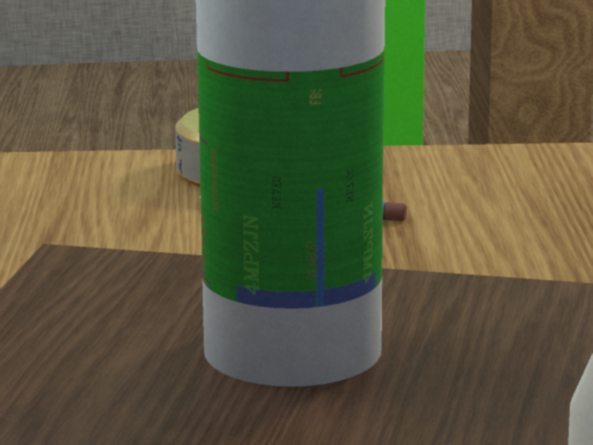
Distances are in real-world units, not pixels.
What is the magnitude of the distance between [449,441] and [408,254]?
0.778 ft

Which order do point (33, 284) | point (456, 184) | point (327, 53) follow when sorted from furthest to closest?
point (456, 184)
point (33, 284)
point (327, 53)

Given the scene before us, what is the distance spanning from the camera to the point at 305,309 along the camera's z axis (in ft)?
3.064

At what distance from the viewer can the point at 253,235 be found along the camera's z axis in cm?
92.5

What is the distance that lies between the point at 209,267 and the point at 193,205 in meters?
0.244

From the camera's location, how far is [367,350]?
0.962 meters

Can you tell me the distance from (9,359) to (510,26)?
5.057 ft

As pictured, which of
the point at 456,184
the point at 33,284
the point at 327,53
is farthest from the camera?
the point at 456,184

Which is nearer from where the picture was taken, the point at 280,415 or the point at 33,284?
the point at 280,415

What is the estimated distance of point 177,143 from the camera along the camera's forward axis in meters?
1.232

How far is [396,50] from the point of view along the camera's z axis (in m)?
1.944

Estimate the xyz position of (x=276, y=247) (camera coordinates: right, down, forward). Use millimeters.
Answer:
(-9, 11, 923)

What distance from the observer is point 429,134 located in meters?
3.480

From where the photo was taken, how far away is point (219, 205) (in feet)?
3.060

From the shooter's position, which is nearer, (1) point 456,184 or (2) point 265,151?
(2) point 265,151

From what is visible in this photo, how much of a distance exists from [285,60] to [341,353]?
0.487 feet

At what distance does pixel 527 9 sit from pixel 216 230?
60.84 inches

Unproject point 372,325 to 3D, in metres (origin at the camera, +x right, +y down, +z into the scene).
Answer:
(0.037, 0.050, 0.962)

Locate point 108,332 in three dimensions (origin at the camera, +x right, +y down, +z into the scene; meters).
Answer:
(-0.095, 0.056, 1.010)

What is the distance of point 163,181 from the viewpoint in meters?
1.236

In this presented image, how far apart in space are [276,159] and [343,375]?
4.53 inches

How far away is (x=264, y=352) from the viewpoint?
3.095 feet
